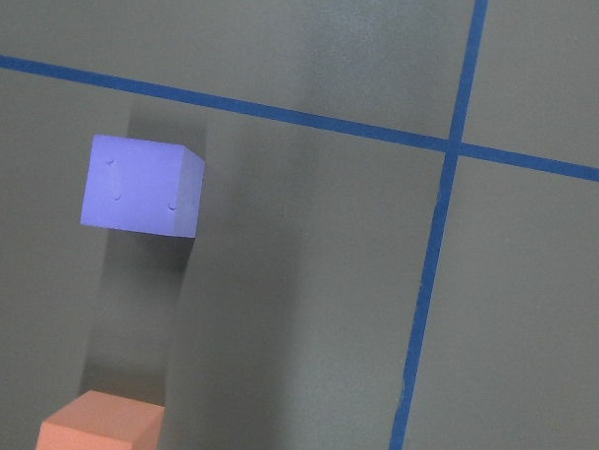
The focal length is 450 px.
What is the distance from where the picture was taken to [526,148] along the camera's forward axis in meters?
0.352

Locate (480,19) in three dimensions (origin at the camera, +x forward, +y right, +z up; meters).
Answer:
(0.357, 0.144, 0.163)

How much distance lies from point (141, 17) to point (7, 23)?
4.36 inches

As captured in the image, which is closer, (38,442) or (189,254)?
(38,442)

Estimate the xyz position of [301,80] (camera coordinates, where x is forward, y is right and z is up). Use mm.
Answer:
(358, 2, 115)

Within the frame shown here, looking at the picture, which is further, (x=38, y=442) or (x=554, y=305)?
(x=554, y=305)

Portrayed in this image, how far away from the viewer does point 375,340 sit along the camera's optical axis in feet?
1.148

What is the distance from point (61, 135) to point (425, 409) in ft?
1.171

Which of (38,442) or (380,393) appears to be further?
(380,393)

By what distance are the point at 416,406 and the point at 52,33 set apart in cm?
41.2

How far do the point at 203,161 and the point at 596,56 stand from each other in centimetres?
31.9

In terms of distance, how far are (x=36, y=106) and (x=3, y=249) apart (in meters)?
0.117

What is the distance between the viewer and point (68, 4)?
0.364 meters

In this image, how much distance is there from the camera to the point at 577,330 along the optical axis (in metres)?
0.347

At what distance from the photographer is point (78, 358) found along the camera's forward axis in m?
0.355

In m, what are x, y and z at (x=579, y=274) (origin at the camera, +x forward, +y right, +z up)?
(0.348, 0.216, -0.038)

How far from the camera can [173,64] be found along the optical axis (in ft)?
1.184

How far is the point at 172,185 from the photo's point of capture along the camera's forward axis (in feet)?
0.971

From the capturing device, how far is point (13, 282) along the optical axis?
357mm

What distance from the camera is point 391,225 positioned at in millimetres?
353

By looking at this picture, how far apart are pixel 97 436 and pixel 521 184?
0.349m
